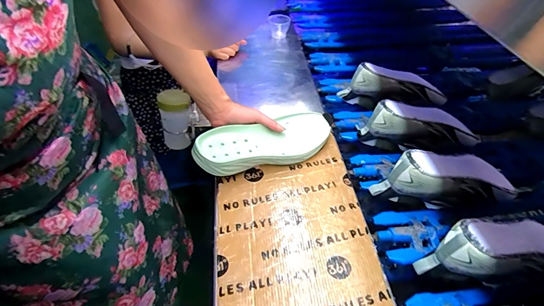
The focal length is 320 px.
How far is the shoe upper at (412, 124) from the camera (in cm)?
63.4
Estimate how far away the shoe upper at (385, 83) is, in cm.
74.5
